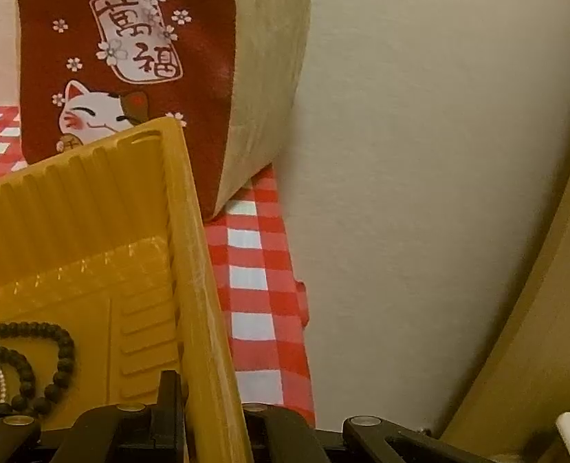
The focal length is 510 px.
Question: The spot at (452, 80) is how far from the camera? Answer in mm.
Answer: 692 mm

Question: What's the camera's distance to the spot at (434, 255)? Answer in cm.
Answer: 83.1 cm

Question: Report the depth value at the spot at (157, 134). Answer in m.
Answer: 0.253 m

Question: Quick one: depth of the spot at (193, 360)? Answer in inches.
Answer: 4.5 in

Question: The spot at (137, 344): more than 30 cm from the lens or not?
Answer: No

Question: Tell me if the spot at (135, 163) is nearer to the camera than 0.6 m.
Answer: Yes

